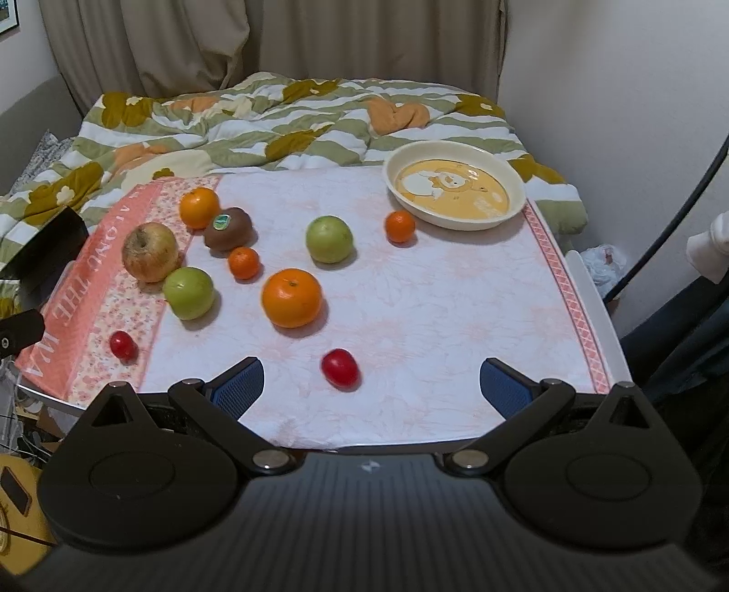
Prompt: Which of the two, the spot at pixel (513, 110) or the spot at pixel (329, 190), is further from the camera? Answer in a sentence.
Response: Looking at the spot at pixel (513, 110) and the spot at pixel (329, 190), the one further back is the spot at pixel (513, 110).

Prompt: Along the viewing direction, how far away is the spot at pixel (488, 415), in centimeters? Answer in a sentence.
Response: Along the camera's viewing axis, the spot at pixel (488, 415) is 27.1 centimetres out.

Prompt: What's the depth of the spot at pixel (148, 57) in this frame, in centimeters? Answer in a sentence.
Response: From the look of it, the spot at pixel (148, 57) is 100.8 centimetres from the camera.

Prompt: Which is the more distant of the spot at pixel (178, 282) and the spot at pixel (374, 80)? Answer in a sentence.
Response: Between the spot at pixel (178, 282) and the spot at pixel (374, 80), the greater distance from the camera belongs to the spot at pixel (374, 80).

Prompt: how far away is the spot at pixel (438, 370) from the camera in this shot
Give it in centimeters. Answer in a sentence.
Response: The spot at pixel (438, 370) appears at a camera distance of 30.1 centimetres.

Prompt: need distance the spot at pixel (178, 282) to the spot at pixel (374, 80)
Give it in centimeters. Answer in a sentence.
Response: The distance separating the spot at pixel (178, 282) and the spot at pixel (374, 80) is roughly 129.6 centimetres.

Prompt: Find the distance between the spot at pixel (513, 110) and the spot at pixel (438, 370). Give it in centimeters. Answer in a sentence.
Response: The actual distance between the spot at pixel (513, 110) and the spot at pixel (438, 370) is close to 130.3 centimetres.

